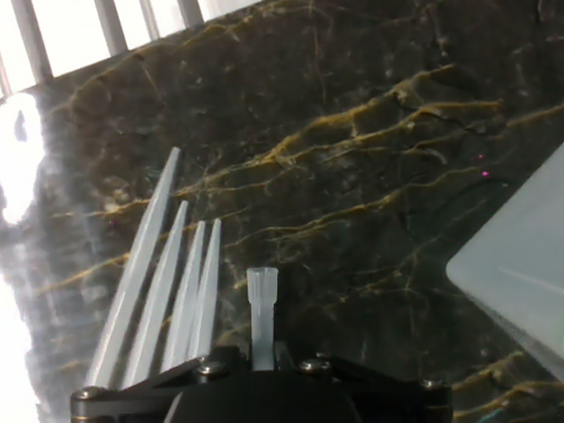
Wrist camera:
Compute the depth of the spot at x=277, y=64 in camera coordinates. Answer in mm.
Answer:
260mm.
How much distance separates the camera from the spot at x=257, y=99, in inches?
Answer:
10.3in.
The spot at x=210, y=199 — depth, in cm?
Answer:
26.4cm.
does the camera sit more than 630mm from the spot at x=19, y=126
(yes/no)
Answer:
No.
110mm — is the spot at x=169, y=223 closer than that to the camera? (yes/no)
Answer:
No.
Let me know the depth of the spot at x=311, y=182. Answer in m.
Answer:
0.264m.
